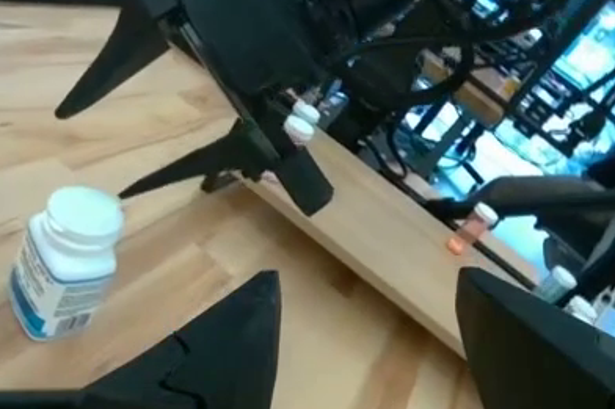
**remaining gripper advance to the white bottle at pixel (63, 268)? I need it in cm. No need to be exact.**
Roughly 14 centimetres

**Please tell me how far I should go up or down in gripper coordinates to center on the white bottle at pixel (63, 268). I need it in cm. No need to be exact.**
7 centimetres down

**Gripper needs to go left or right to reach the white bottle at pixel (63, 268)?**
Left

